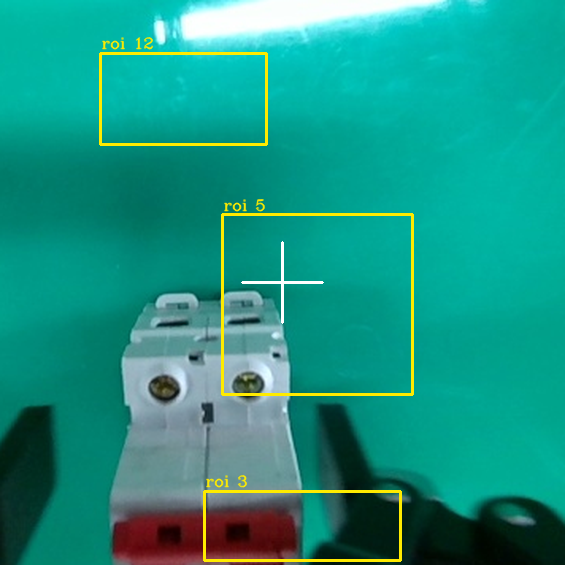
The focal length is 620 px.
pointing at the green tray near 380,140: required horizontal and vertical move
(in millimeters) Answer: 52 mm right / 77 mm up.
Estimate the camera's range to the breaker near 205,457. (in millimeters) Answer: 119 mm.
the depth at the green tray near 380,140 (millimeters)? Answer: 161 mm.
